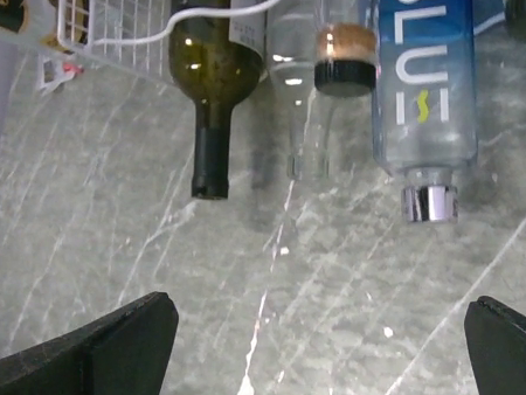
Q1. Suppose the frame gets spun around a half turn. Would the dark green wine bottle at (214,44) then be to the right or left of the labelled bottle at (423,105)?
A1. right

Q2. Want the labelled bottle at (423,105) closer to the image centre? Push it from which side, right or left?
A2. right

